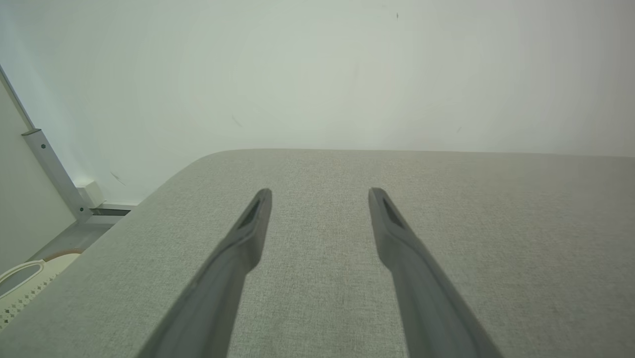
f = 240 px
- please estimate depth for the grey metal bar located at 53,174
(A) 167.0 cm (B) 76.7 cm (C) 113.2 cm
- B
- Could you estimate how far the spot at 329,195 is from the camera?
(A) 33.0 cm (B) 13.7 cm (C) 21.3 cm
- A
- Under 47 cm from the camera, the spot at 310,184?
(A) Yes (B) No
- A
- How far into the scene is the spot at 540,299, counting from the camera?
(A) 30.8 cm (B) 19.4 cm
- B
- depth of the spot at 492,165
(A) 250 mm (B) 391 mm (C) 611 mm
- B
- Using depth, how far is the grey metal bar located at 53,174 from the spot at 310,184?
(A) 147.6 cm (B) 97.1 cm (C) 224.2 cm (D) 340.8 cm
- B
